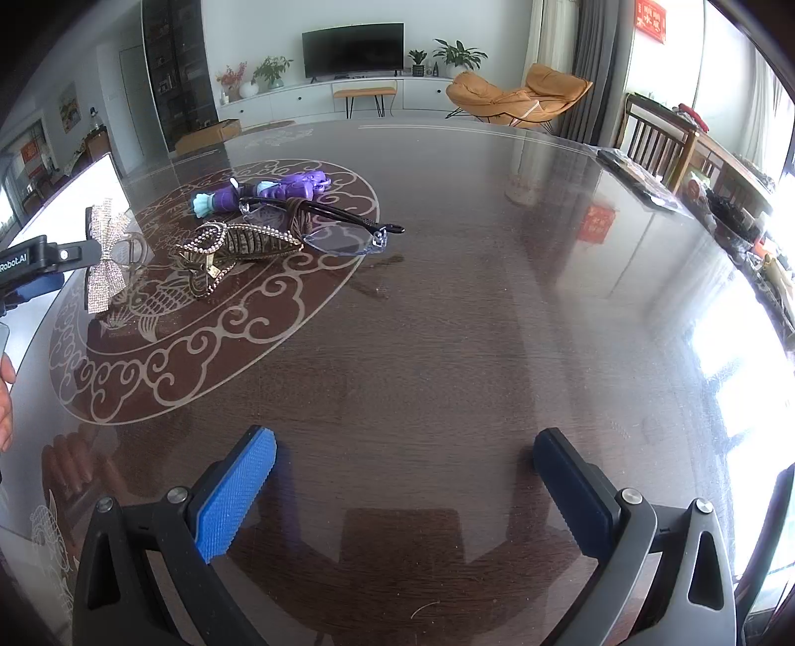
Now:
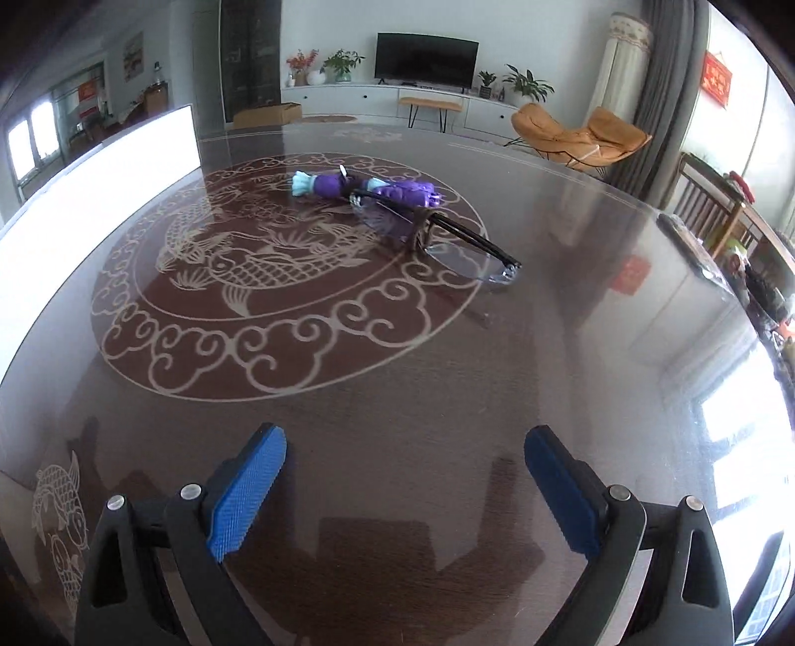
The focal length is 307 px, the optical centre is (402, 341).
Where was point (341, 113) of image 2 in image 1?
[279, 119]
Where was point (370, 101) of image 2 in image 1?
[305, 102]
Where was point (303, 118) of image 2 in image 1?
[242, 131]
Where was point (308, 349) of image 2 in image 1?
[198, 360]
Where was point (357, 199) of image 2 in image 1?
[245, 207]
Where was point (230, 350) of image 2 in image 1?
[142, 375]
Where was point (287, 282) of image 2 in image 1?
[185, 302]
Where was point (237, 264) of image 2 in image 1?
[150, 296]
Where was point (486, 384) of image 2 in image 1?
[358, 363]
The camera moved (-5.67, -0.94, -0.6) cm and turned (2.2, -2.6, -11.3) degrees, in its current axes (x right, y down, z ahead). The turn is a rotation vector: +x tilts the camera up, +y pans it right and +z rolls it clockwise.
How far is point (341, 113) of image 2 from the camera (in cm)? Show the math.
In image 1: (279, 119)
Lens distortion: too large to triangulate
Estimated depth ≈ 225.3 cm
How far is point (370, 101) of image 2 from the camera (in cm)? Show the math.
In image 1: (305, 102)
Lens distortion: too large to triangulate
Estimated depth ≈ 211.7 cm
